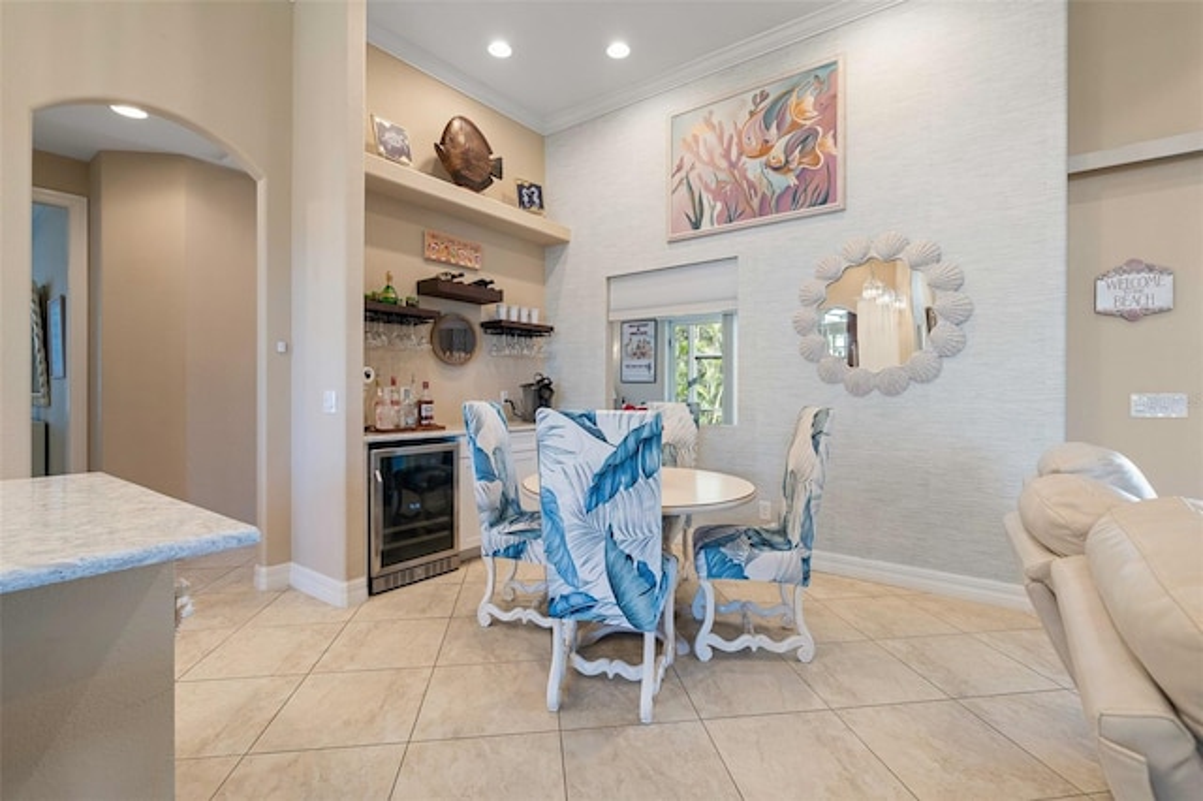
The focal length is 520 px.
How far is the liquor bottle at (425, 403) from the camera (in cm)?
353.3
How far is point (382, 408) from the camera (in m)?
3.283
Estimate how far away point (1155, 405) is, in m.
2.775
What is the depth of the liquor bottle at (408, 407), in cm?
345.7
